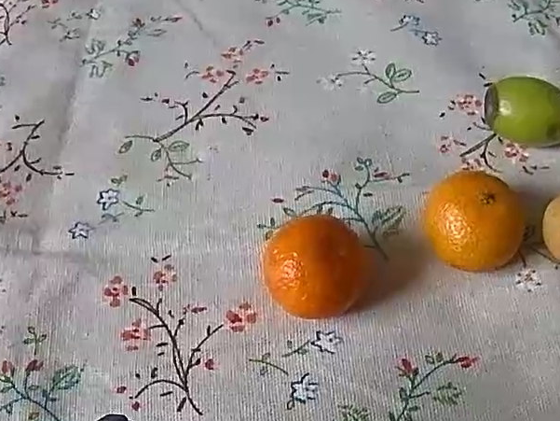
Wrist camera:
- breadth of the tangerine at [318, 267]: 3.3 centimetres
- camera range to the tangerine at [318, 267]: 21.1 centimetres
